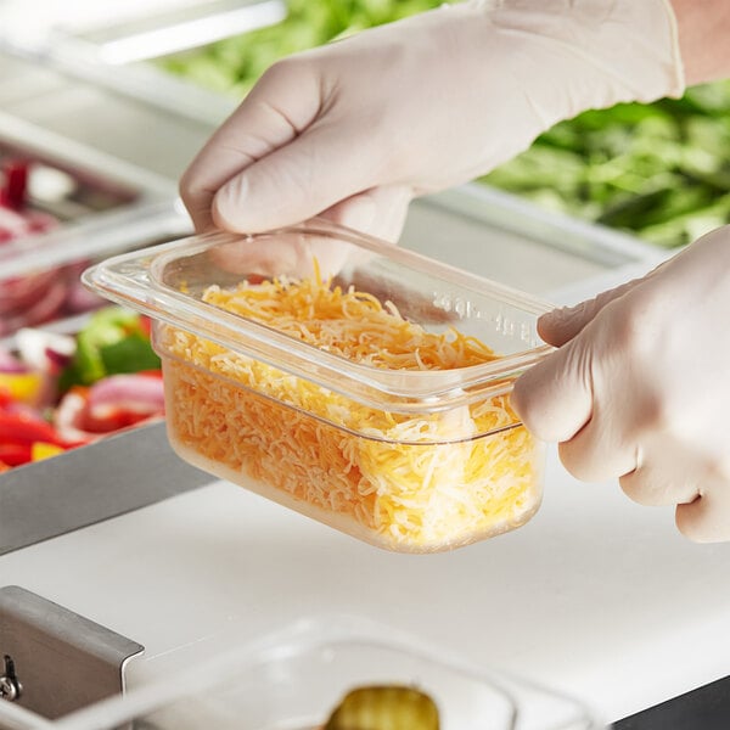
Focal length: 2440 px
Where along the depth axis is the clear polycarbonate container at <343, 377>, counting from the camera in cm?
Answer: roughly 88.2 centimetres
Does the sliced onion at <127, 394> or the container rim at <304, 357> sit farther from the camera?
Answer: the sliced onion
how far away is the spot at pixel <370, 158> from the camera in this shot
Measure in cm.
Answer: roughly 107.8 centimetres
Seen from the camera, which is farther off, the spot at pixel <487, 39> or the orange shredded cheese at <343, 430>?
Answer: the spot at pixel <487, 39>
The spot at pixel <54, 63>: how much farther than the spot at pixel <173, 527> in cm?
Answer: roughly 62.4 centimetres
How far would I have to move to get from the container rim at <304, 357> to the sliced onion at <127, 394> in a straight line in cm?
Answer: roughly 37.2 centimetres
Estimate the real-world distance between the spot at pixel <54, 63> and the clear polycarbonate container at <343, 377>. Measure in cm.
Answer: roughly 81.8 centimetres
